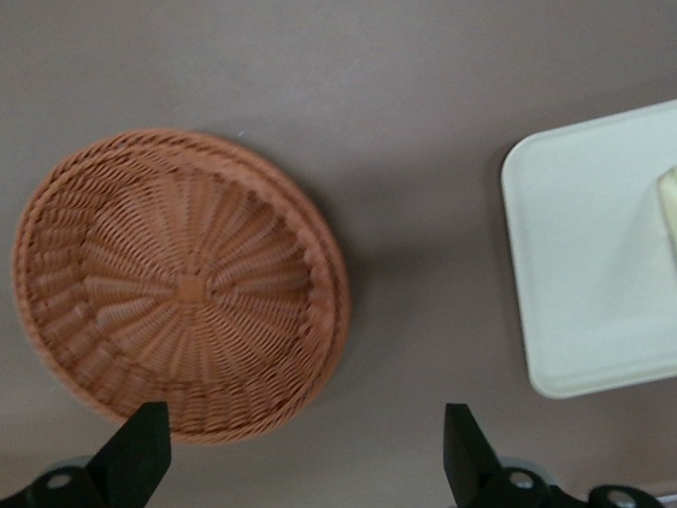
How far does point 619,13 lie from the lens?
37.2 cm

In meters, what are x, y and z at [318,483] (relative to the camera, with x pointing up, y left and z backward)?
(-0.258, 0.022, -0.520)

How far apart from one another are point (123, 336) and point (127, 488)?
1.231 ft

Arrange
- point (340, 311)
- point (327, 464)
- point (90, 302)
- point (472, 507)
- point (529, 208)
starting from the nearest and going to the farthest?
point (472, 507)
point (340, 311)
point (529, 208)
point (90, 302)
point (327, 464)

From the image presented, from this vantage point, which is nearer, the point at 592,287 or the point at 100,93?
the point at 100,93

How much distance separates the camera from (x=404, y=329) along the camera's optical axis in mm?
461

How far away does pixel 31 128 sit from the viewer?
41.6 cm

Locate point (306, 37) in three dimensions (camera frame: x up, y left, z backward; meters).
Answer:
(0.178, 0.026, -0.386)

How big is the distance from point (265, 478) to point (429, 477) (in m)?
0.183

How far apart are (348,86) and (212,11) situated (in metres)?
0.125

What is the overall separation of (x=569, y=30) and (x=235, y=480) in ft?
1.814

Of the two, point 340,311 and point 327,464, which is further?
point 327,464

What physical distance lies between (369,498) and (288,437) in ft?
0.398

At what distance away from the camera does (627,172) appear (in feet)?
1.337

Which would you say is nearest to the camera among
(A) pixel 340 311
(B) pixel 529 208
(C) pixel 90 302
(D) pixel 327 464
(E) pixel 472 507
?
(E) pixel 472 507

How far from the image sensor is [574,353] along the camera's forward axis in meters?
0.461

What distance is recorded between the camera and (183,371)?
0.468 meters

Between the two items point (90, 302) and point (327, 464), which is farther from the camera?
point (327, 464)

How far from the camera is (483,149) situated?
40.7 centimetres

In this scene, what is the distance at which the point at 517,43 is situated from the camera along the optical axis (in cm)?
38.1

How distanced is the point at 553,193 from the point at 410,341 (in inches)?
7.59

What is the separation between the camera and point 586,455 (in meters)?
0.498

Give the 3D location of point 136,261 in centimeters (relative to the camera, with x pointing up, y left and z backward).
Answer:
(-0.7, 18.8, -43.6)
